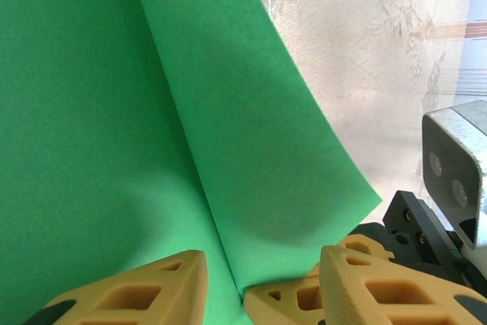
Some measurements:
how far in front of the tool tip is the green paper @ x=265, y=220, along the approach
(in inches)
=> 0.7 in.
